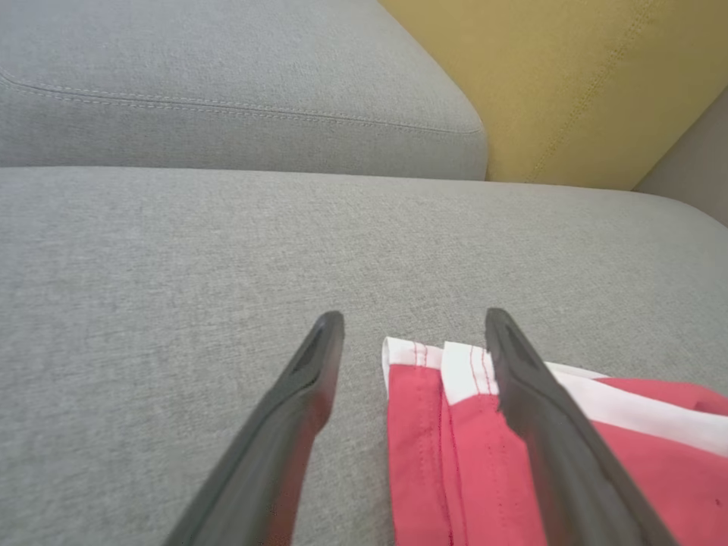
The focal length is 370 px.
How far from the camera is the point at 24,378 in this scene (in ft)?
0.418

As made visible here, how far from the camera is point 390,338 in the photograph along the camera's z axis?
15.7 cm

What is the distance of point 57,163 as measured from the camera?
33.1 centimetres

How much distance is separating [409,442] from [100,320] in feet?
0.403

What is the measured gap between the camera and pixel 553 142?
0.503 m

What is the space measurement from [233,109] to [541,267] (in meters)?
0.310

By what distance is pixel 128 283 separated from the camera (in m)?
0.162

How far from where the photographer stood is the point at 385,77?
456mm

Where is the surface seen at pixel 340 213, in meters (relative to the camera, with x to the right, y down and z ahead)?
(-0.014, -0.036, 0.232)

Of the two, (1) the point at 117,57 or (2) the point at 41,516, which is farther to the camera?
(1) the point at 117,57

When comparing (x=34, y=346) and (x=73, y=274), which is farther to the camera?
(x=73, y=274)

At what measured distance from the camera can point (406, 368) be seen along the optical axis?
0.148 metres

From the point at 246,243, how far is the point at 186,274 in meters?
0.033

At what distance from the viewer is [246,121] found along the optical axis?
37.2 cm

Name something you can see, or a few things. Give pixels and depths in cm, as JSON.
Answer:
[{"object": "grey back cushion", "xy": [214, 83], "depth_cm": 36.2}, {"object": "yellow cushion", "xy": [579, 83], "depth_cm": 45.0}]

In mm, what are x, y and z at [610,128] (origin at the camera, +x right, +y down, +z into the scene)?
(342, -203, 480)

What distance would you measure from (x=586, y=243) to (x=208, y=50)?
38.9cm

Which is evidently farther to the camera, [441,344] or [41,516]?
[441,344]
